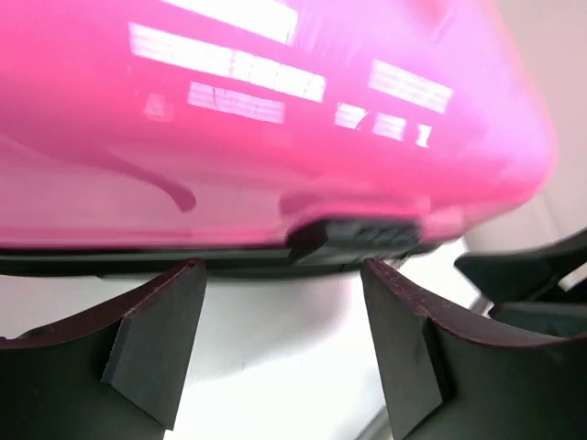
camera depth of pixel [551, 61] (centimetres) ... 58.2
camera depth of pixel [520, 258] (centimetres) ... 28.2
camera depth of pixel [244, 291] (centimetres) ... 31.3
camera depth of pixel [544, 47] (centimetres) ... 58.5
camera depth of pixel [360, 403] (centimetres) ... 36.2
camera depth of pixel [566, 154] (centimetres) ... 59.0
